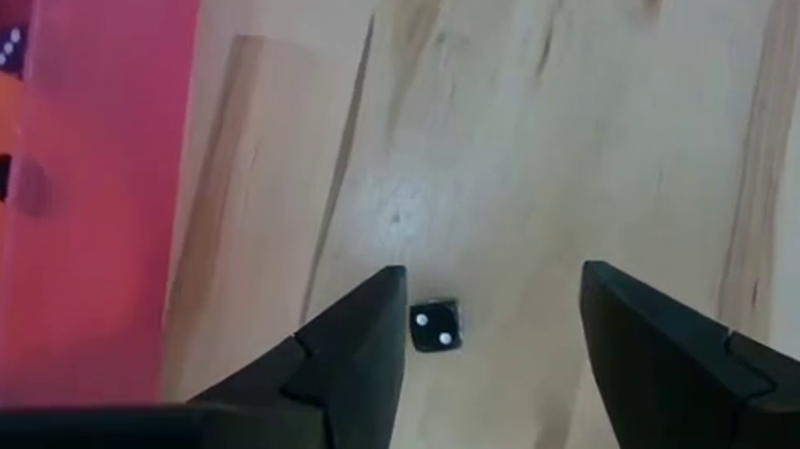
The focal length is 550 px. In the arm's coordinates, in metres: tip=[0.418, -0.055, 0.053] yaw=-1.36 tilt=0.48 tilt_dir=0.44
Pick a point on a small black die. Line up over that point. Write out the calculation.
Small black die: pixel (436, 328)
Spot straight below the gripper: (509, 284)
Offset right in the picture ≈ -0.020 m
Offset up in the picture ≈ -0.011 m
Picture right, in the arm's axes = (cos(yaw), sin(yaw)) = (cos(-1.36), sin(-1.36)) = (0.209, -0.978)
Picture up, in the arm's axes = (-sin(yaw), cos(yaw)) = (0.978, 0.209)
Move = offset right × picture right + offset up × picture up = -0.020 × (0.209, -0.978) + (-0.011) × (0.978, 0.209) = (-0.015, 0.017) m
New position = tip + move = (0.418, -0.055) + (-0.015, 0.017) = (0.403, -0.038) m
Length of the move = √((-0.015)² + 0.017²) = 0.023 m
Lined up before moving (within 0.02 m)? 0.023 ≥ 0.02, so no
